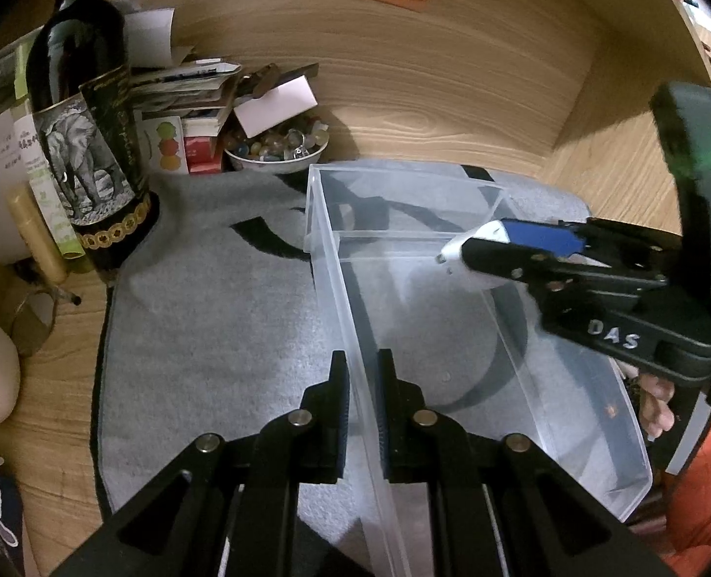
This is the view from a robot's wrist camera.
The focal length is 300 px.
Question: How far is the surface at x=140, y=316 from me, looking through this camera? Measure in cm.
Answer: Approx. 16.9 centimetres.

Question: distance from camera to the surface at x=280, y=82? Measure in cm.
Answer: Approx. 21.6 centimetres.

Question: Would the surface at x=185, y=99 be farther from the viewpoint than the surface at x=530, y=383? Reply YES or NO.
Answer: NO.

Question: Hey, which is nearer the camera, the surface at x=433, y=197 or the surface at x=461, y=156?
Answer: The surface at x=433, y=197.

Question: How far is the surface at x=427, y=232 from me, looking through this camera? Measure in cm.
Answer: Approx. 24.4 centimetres.

